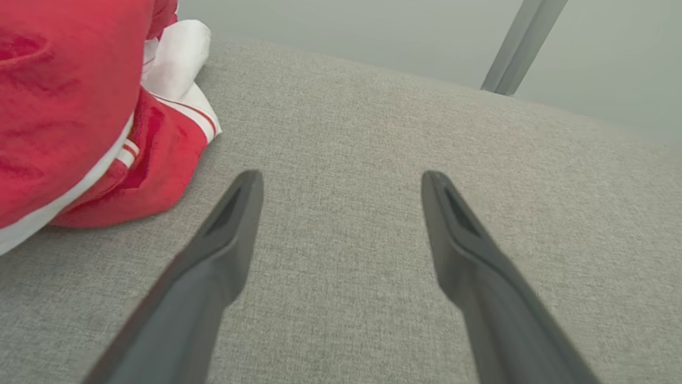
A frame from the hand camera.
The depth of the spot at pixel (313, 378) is 0.177 meters.
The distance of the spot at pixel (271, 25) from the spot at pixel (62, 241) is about 0.575 meters.
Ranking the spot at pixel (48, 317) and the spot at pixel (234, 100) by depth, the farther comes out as the spot at pixel (234, 100).
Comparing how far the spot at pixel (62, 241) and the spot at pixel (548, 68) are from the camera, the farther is the spot at pixel (548, 68).
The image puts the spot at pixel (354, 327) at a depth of 0.195 meters.
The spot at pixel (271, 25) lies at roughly 0.671 meters from the camera.
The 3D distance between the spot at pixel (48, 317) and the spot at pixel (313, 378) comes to 0.118 meters.
